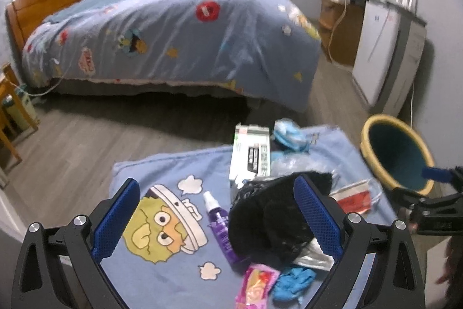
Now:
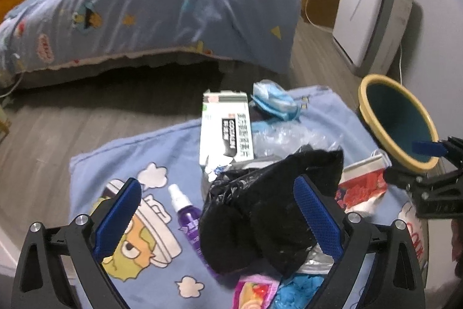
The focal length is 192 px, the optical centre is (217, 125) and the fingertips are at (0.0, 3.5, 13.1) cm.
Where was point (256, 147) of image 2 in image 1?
[272, 170]
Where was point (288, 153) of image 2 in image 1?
[294, 172]
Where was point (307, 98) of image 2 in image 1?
[317, 135]
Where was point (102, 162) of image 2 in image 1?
[148, 170]
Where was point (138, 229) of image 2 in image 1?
[174, 223]
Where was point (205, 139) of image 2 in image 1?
[235, 161]
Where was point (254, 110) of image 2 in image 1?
[274, 142]
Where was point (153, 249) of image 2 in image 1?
[185, 239]
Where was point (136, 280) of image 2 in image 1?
[166, 263]
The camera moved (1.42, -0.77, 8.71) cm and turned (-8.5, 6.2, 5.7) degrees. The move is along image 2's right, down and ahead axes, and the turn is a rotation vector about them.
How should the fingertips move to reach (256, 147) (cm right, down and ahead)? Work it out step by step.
In image 1: (272, 170)
Lens distortion: too large to triangulate
Depth ≈ 24.9 cm
Right of the camera = (x − centre x) × depth ÷ focal length = (256 − 217) × 24.9 ÷ 192 = 5.1 cm
Down from the camera = (y − centre y) × depth ÷ focal length = (147 − 125) × 24.9 ÷ 192 = 2.9 cm
From the fingertips = (right, down, depth) − fingertips = (5.1, 2.9, 24.9) − (0.0, 3.5, 13.1) = (5.1, -0.6, 11.8) cm
Between the fingers? no
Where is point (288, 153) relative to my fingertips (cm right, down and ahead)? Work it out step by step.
In image 1: (294, 172)
Lens distortion: too large to triangulate
Depth ≈ 22.6 cm
Right of the camera ≈ 8.8 cm
Down from the camera ≈ 3.6 cm
From the fingertips = (right, down, depth) − fingertips = (8.8, 3.6, 22.6) − (0.0, 3.5, 13.1) = (8.8, 0.1, 9.5) cm
Between the fingers? no
